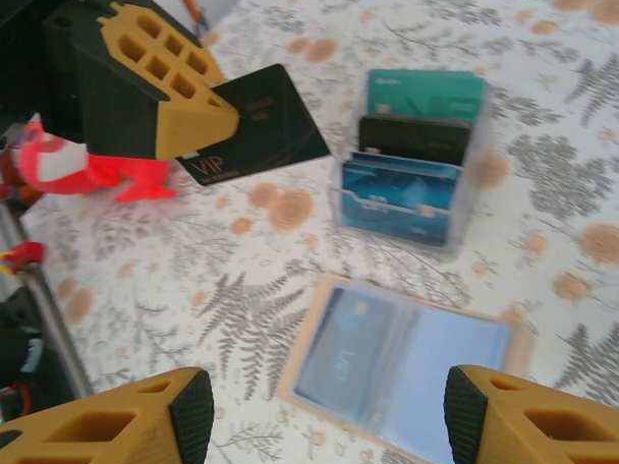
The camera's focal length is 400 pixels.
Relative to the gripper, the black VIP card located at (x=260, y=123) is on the left.
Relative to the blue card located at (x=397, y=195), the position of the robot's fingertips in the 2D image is lower.
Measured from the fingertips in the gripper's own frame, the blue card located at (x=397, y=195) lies 2.1 in to the right, 1.3 in down and 8.7 in forward.
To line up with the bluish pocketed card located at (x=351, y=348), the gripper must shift right.
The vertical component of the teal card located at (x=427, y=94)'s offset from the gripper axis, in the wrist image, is 1.5 in up.
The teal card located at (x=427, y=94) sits 12.1 in from the camera.
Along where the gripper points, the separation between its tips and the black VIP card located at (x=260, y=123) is 5.1 in.
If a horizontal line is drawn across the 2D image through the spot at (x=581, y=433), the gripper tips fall above it.
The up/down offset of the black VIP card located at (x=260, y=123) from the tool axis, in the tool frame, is 1.5 in up.
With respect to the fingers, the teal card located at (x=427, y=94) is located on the right.
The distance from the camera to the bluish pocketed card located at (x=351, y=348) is 11.6 in.
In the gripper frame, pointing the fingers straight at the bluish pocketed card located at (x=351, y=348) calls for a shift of 0.7 in to the right and 5.1 in down.
